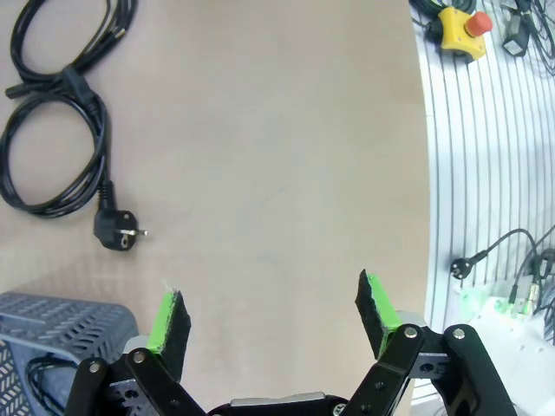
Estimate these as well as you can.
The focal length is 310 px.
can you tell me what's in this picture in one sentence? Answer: a two-fingered black gripper with green pads is open over a mostly empty beige surface, with a coiled black power cable and a grey-blue plastic basket on the left and a yellow box with a red button at the top right.
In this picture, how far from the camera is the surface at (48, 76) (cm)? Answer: 25.1
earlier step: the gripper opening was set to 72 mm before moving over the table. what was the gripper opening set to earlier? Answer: the gripper opening was set to 72 mm.
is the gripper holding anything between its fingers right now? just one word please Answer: no
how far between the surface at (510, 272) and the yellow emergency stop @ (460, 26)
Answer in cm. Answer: 45.8
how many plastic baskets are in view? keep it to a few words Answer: just one
